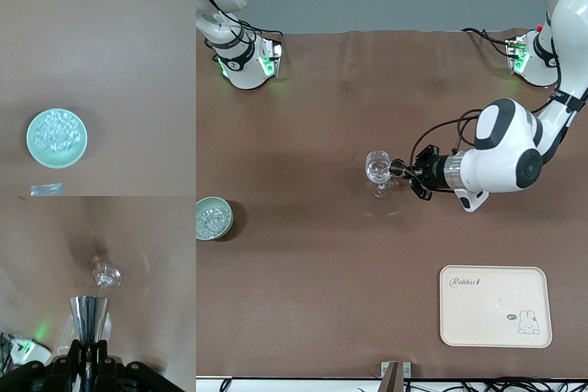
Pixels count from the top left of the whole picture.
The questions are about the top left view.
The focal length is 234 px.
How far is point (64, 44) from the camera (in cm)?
52.6
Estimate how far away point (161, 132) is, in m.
0.57
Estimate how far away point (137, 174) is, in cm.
58.7
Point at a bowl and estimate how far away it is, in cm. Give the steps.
Pixel: (35, 151)
Edges: (26, 138), (87, 138)
Apparent size = 87 - 26 = 61 px
Physical size ≈ 13.5 cm
Depth = focal length * physical size / apparent size = 234 * 13.5 / 61 = 51.8 cm
